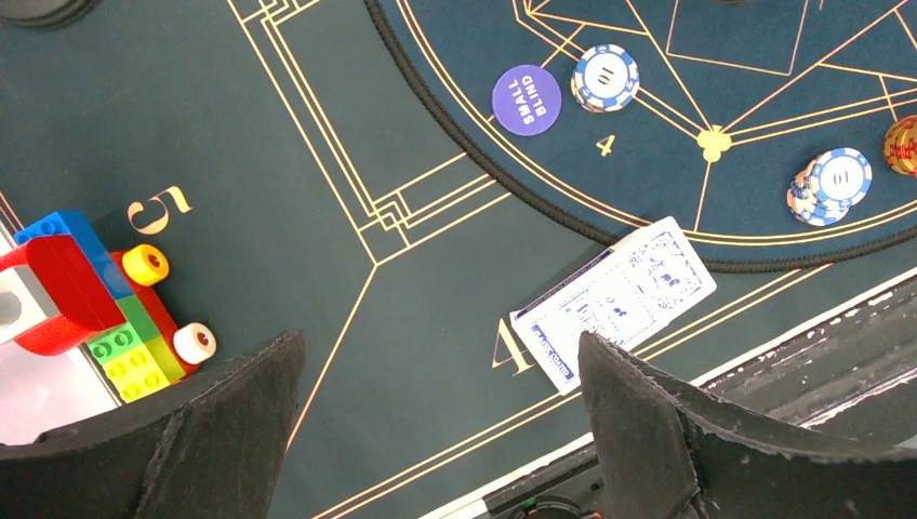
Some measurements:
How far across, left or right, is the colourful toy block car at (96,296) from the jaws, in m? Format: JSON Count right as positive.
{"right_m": -0.216}
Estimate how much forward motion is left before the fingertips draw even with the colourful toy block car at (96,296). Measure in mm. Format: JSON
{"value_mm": 91}
